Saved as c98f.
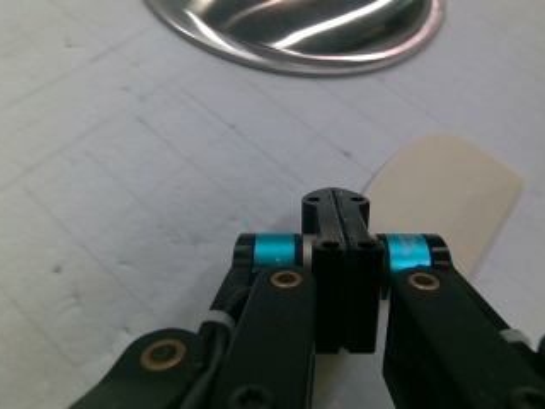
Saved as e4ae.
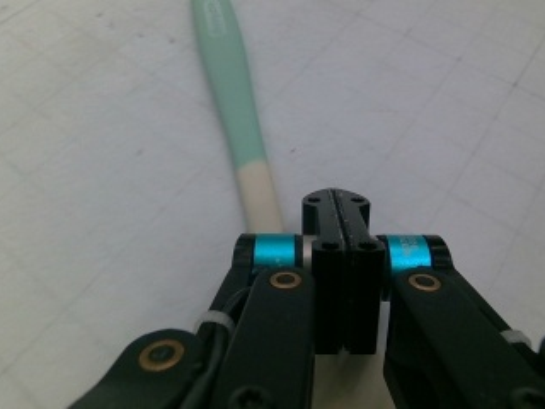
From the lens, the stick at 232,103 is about 14 cm away.
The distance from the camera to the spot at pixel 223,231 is 12 cm.
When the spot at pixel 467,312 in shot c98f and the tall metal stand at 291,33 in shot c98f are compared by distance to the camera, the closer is the spot at pixel 467,312 in shot c98f.
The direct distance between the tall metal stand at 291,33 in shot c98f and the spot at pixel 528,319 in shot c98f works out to 13 cm.
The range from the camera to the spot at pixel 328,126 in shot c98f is 13 cm.
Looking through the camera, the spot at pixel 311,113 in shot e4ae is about 14 cm away.
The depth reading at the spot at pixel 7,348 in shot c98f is 9 cm.
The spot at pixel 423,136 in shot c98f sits 13 cm from the camera.
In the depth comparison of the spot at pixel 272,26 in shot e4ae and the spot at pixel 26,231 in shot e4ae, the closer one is the spot at pixel 26,231 in shot e4ae.
